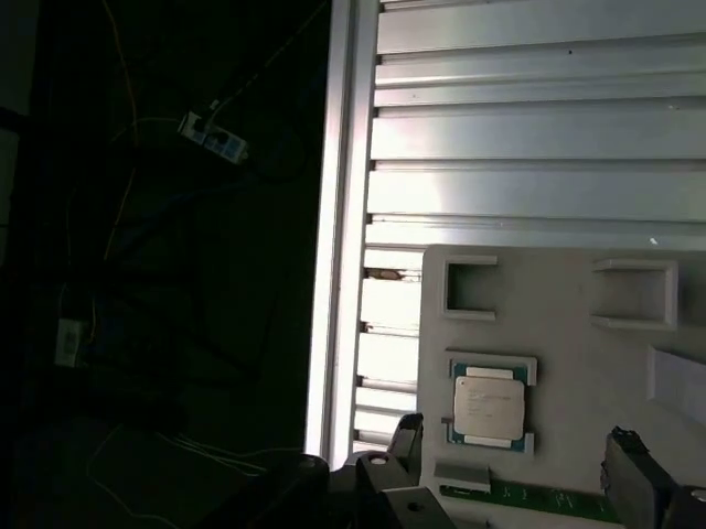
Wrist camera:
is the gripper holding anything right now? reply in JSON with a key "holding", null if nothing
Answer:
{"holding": null}
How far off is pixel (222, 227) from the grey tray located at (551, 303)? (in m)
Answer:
1.05 meters
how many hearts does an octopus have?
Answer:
Three hearts
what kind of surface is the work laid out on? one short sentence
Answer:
It's on a ribbed, silver metal surface.
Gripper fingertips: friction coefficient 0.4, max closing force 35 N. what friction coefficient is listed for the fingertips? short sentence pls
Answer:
The fingertips' friction coefficient is 0.4.
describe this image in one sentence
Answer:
A black gripper is open over a grey moulded tray holding a square CPU and a green circuit board strip, next to a dark area with loose cables.
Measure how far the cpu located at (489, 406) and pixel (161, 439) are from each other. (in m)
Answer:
1.20 meters
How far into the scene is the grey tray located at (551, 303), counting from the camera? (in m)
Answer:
0.28 meters
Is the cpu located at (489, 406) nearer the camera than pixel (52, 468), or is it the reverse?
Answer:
The cpu located at (489, 406)
